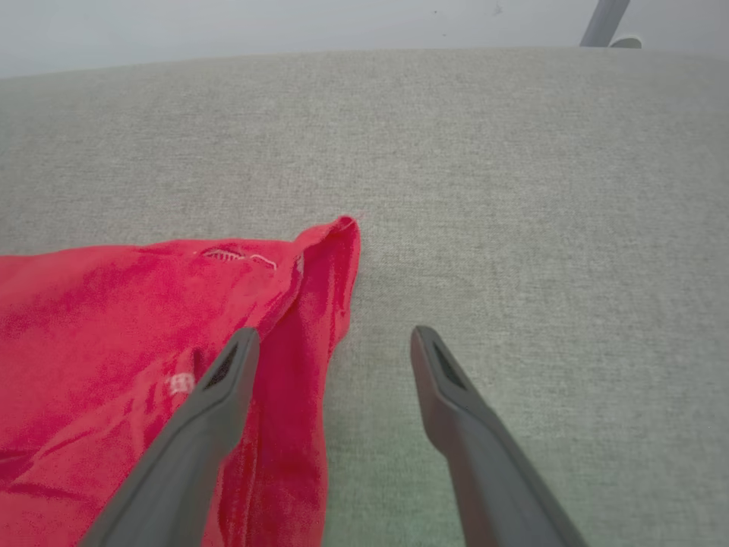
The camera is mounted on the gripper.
- red hem (x, y): 310,319
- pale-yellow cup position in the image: No pale-yellow cup in this image
